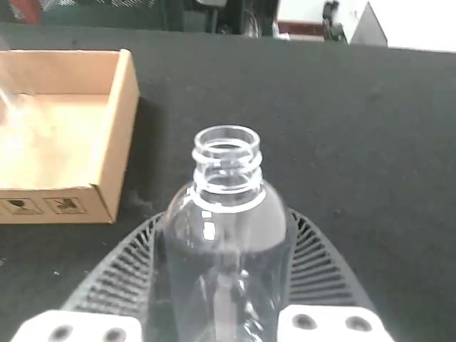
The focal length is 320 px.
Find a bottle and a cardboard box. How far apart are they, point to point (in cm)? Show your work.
Bottle: at (229, 231), depth ≈ 10.0 cm
Cardboard box: at (65, 133), depth ≈ 29.7 cm
Gap across the image ≈ 15.5 cm
Depth gap = 29.7 − 10.0 = 19.7 cm
Total distance = √(gap across the image² + depth gap²) = √(15.5² + 19.7²) = 25.1 cm
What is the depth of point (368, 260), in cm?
22.9
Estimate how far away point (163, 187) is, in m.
0.264
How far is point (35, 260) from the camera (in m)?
0.232
